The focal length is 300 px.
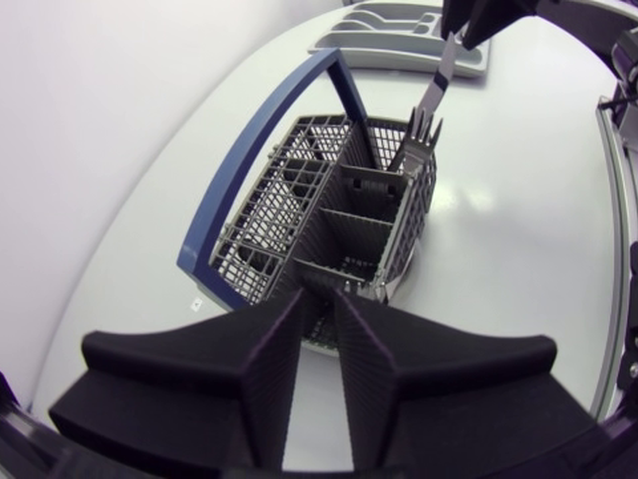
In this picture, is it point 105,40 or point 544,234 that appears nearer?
point 544,234

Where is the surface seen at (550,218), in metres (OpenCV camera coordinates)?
(0.281, -0.019, 0.286)

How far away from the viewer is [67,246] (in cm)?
49.8

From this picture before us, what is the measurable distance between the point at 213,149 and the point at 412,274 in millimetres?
451

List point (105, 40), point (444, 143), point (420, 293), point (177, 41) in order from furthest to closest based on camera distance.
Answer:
point (177, 41)
point (105, 40)
point (444, 143)
point (420, 293)

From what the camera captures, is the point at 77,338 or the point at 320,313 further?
the point at 77,338

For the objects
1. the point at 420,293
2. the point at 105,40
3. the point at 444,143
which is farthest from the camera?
the point at 105,40

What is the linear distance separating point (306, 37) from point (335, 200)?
2.190 feet

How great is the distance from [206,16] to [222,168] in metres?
0.761

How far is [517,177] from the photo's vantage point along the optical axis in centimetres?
32.5

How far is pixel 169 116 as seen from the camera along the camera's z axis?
2.121 feet

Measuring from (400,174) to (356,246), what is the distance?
8.8cm

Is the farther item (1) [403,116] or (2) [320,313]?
(1) [403,116]

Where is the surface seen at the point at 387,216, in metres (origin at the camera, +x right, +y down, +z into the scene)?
(0.071, -0.024, 0.306)

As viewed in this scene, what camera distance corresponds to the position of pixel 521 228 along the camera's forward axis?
29.6 centimetres

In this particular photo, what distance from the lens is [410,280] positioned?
1.045ft

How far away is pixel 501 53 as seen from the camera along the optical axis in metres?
0.442

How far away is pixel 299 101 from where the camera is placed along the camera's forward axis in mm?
543

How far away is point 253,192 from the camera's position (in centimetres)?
28.6

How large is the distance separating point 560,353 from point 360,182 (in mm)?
281

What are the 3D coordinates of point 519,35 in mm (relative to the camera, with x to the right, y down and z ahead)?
(465, -457, 456)

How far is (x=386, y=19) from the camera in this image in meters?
0.618

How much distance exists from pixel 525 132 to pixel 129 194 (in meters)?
0.809
